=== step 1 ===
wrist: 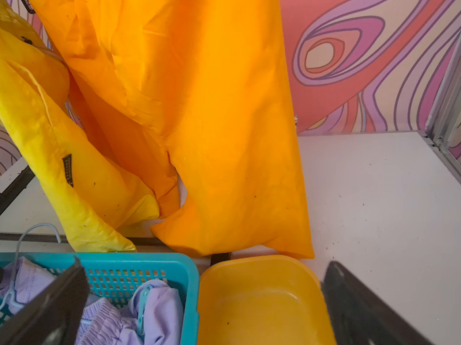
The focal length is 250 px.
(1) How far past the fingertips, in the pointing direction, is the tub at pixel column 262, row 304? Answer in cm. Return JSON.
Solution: {"estimate_cm": 15.2}
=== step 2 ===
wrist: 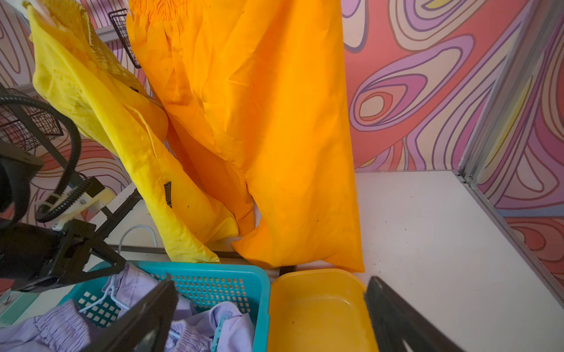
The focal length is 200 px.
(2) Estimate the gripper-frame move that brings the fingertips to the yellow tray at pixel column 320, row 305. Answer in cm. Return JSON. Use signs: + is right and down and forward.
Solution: {"right_cm": 8.4, "down_cm": 26.0, "forward_cm": 15.5}
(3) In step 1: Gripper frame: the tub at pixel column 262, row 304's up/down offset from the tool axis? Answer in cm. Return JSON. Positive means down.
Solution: {"down_cm": 27.0}
